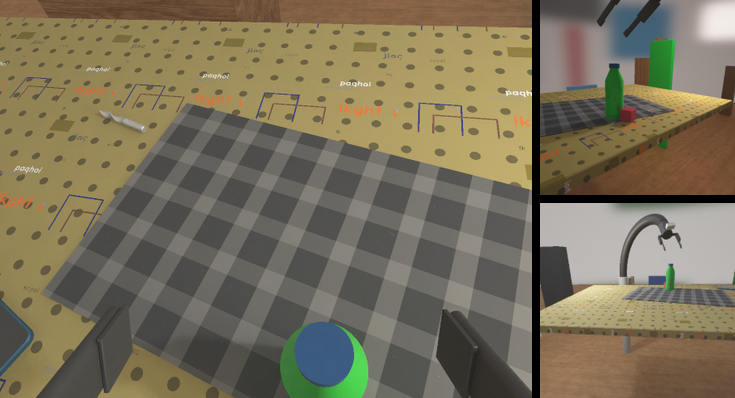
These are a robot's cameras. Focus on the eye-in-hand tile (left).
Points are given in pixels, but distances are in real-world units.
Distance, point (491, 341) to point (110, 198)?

438 mm

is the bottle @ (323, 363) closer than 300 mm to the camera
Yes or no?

Yes

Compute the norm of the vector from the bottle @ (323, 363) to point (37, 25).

836 mm

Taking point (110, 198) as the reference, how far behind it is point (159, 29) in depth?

194 mm

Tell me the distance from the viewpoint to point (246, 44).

601 mm

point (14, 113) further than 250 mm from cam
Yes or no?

Yes

